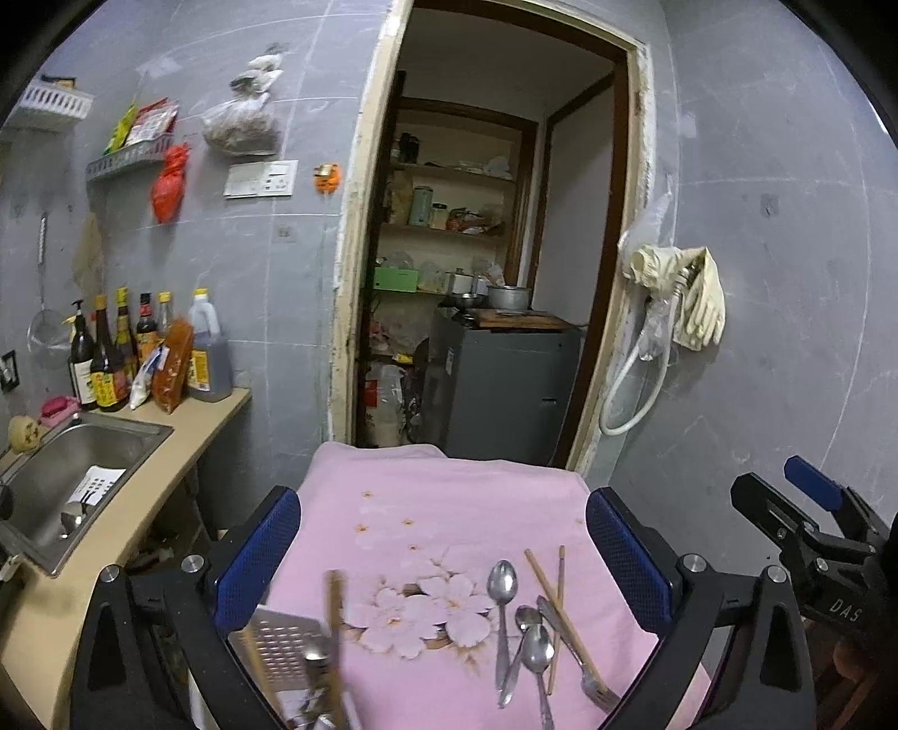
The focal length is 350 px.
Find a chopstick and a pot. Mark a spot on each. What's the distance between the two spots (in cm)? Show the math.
Chopstick: at (553, 667), depth ≈ 25.8 cm
Pot: at (503, 297), depth ≈ 141.5 cm
Offset in the image plane ≈ 69.7 cm
Depth offset = 141.5 - 25.8 = 115.7 cm
Distance = √(offset in the image plane² + depth offset²) = √(69.7² + 115.7²) = 135.1 cm
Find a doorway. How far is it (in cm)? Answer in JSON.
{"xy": [525, 244], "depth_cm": 182.4}
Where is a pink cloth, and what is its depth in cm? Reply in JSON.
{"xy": [403, 515], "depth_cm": 45.5}
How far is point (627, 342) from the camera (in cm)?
84.2
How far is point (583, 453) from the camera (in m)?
0.97
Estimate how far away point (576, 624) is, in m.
0.31
